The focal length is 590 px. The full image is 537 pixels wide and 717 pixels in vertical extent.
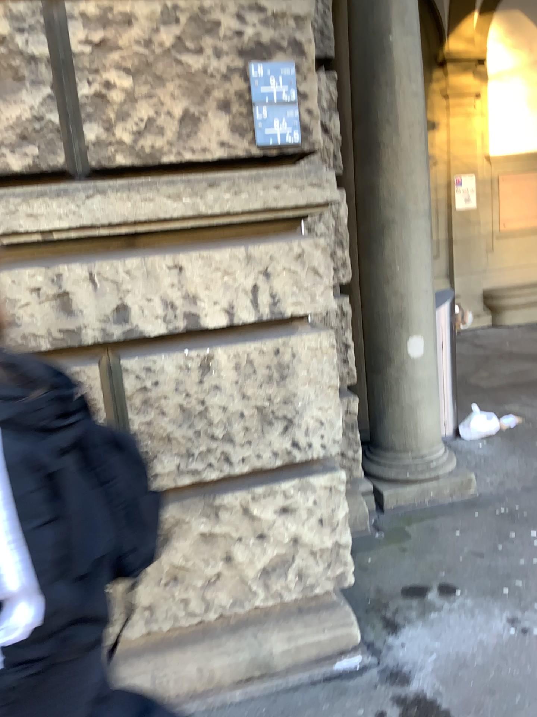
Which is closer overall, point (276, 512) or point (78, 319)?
point (78, 319)

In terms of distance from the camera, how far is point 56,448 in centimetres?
102

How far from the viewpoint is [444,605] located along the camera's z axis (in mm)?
2443

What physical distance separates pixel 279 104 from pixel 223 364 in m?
0.82

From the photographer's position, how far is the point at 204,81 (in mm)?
1755

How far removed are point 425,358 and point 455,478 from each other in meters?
0.73

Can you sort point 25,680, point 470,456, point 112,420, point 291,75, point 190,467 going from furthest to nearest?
point 470,456
point 190,467
point 291,75
point 112,420
point 25,680

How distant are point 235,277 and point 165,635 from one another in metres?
1.24

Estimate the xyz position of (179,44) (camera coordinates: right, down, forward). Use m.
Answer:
(-0.26, -0.88, 1.72)

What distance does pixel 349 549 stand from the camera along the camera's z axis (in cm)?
292

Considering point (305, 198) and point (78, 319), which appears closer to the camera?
point (78, 319)

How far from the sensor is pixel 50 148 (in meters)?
1.68

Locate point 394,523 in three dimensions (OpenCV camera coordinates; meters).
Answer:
(0.67, 0.91, 3.13)

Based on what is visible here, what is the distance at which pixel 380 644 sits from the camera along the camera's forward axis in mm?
2248

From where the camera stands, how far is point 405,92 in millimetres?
3039

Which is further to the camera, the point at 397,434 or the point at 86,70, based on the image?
the point at 397,434

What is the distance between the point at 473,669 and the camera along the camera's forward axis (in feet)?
6.81

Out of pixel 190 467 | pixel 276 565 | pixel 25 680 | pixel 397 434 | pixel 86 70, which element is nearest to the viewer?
pixel 25 680

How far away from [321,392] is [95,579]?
112cm

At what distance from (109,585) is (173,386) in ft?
2.10

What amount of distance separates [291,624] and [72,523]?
140cm

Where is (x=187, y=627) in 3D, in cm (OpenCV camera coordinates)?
(-28, 96, 206)

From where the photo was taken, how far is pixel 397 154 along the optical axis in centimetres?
309
